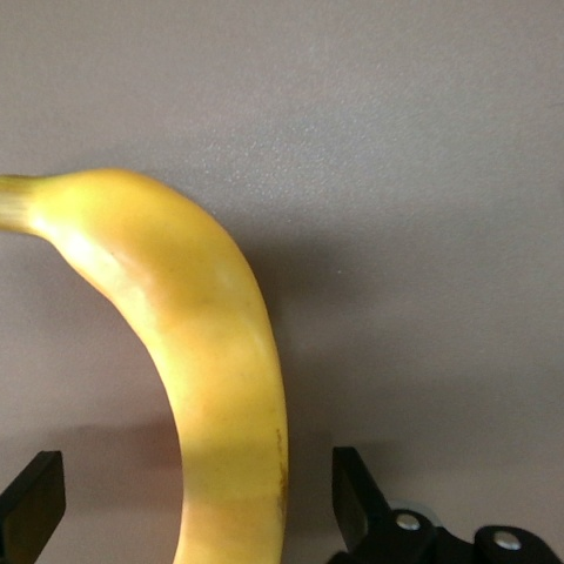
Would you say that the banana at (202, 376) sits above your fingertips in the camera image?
yes

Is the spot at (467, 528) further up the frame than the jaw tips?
no

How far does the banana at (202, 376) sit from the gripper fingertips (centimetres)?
5.8 centimetres

